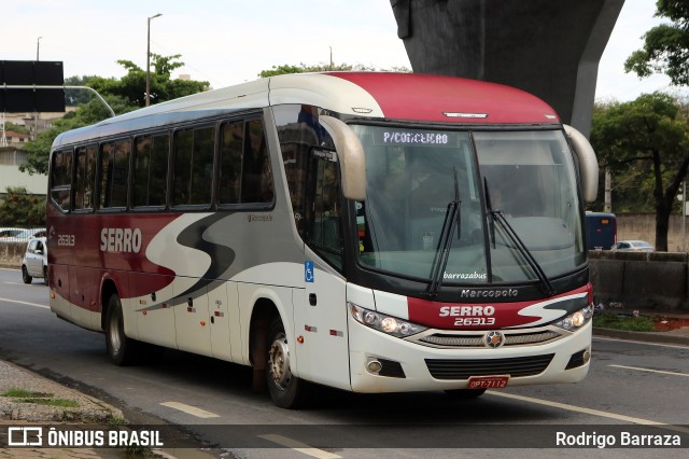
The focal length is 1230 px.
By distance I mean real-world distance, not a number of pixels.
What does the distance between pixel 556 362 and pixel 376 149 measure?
2386 mm

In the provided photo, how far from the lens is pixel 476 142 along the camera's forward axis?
10.8 m

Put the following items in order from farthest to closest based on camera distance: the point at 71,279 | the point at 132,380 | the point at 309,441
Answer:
the point at 71,279 → the point at 132,380 → the point at 309,441

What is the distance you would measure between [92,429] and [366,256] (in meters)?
2.62

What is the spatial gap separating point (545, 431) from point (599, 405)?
5.89 ft

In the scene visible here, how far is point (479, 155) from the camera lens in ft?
35.2

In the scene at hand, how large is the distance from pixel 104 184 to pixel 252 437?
7771mm

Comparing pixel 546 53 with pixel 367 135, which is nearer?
pixel 367 135

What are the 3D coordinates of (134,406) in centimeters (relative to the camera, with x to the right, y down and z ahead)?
(-209, 176, 1224)

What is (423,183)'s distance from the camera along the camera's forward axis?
34.5 ft

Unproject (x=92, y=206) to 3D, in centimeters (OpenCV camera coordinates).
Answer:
(-357, -33, 1748)

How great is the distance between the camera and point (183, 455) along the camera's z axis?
9320 millimetres

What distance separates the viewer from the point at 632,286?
24.2 m

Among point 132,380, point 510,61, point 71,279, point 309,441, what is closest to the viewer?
point 309,441

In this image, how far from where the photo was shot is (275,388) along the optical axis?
38.7 feet

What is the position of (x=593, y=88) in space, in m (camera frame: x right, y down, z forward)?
(4.94, -2.79, 24.48)

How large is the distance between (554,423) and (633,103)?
4667 centimetres

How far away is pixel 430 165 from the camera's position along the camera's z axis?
34.8ft

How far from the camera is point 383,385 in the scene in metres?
10.2

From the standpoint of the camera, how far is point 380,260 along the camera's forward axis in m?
10.3

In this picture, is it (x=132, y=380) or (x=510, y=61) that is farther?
(x=510, y=61)

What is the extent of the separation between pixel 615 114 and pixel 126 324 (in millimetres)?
42572

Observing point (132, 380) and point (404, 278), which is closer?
point (404, 278)
